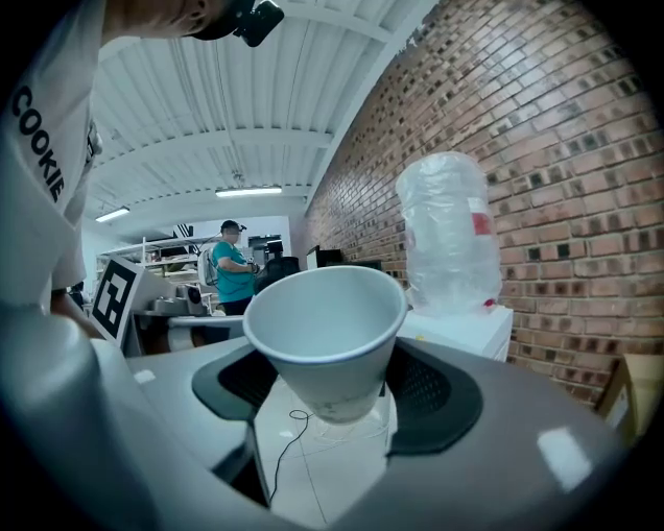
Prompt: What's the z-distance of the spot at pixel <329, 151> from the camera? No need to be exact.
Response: about 1.84 metres

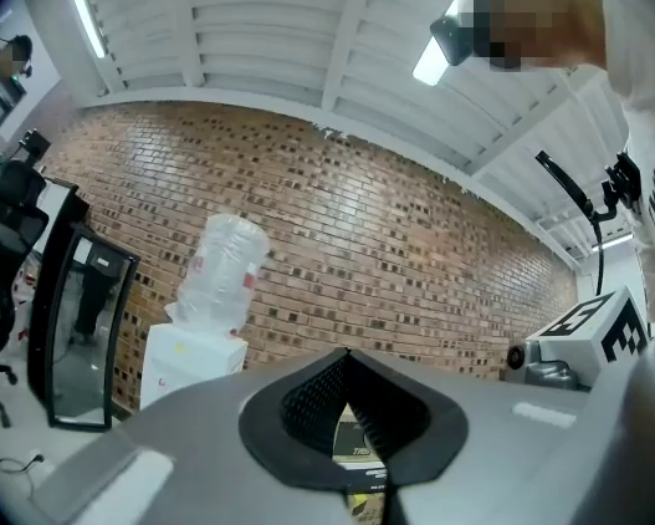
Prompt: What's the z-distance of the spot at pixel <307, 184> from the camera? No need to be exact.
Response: about 1.15 metres

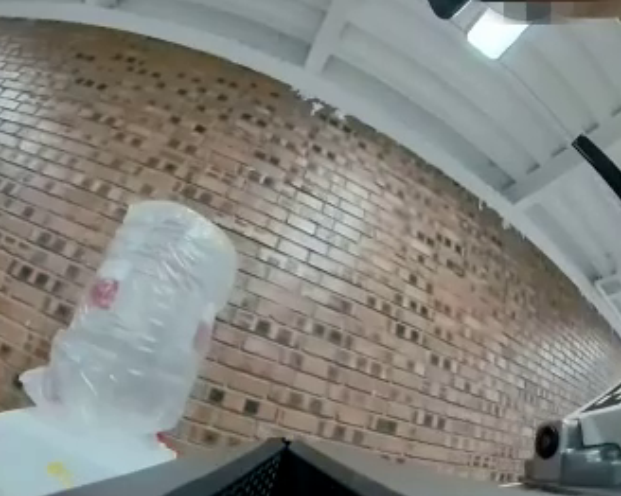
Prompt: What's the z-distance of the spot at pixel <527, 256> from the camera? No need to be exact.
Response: about 1.66 metres

